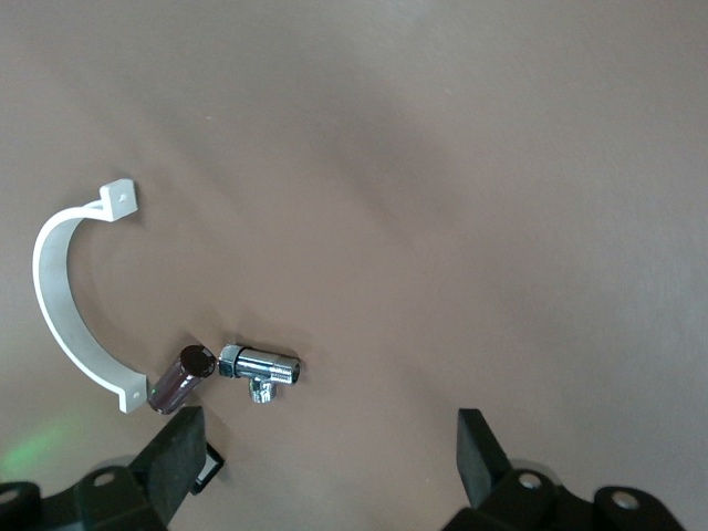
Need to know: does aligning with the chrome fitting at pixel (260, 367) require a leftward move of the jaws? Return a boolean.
true
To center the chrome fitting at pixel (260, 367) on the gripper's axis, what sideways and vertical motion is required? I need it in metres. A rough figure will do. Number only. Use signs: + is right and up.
[-0.06, -0.02]
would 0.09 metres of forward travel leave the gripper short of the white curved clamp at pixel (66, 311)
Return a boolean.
true
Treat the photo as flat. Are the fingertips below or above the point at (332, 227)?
below
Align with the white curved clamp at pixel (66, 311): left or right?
left
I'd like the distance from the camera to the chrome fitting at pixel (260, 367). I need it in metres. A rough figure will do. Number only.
0.31
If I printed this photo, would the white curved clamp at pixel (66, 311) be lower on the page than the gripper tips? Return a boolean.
false
